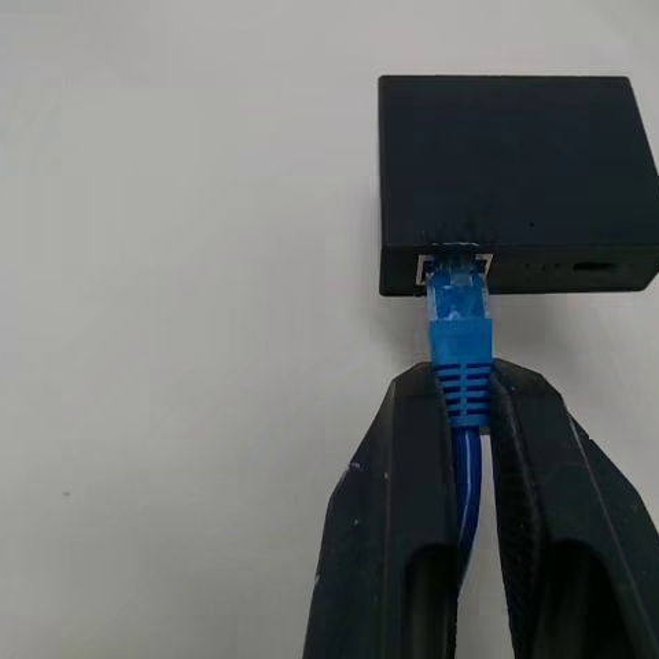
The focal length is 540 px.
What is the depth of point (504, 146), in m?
0.104
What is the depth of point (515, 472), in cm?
7.0
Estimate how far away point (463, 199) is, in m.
0.099
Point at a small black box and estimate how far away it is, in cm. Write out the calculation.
Pixel: (527, 172)
Edges: (527, 77), (530, 293)
Apparent span = √((530 − 527)² + (293 − 77)²) = 216 px
Real span ≈ 4.5 cm
Depth = focal length × real span / apparent span = 540 × 4.5 / 216 = 11.2 cm
